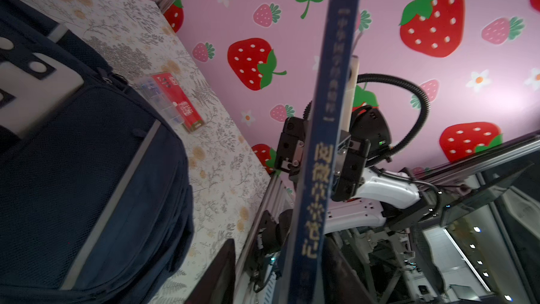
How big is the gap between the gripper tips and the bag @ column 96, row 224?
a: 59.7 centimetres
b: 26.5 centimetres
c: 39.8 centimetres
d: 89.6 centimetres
b: 26.5 centimetres
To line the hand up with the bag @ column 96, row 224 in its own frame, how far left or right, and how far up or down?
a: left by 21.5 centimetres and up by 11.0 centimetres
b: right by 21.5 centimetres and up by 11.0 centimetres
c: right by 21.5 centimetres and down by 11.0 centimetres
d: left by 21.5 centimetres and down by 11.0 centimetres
d: left by 21.5 centimetres and down by 11.0 centimetres
